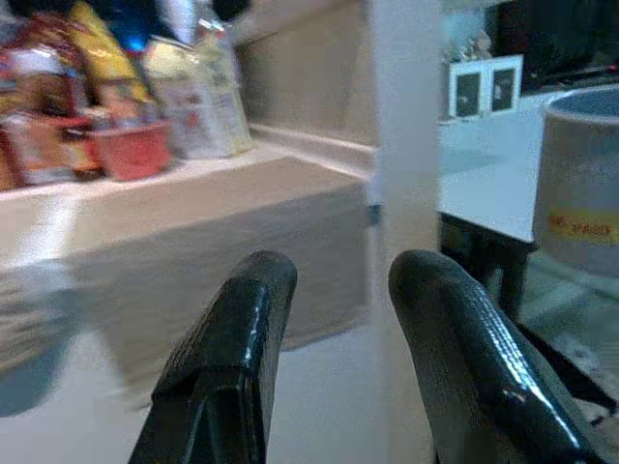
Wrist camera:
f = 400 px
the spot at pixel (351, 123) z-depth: 514 mm.
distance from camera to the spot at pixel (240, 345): 63 mm.
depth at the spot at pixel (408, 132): 473 mm.
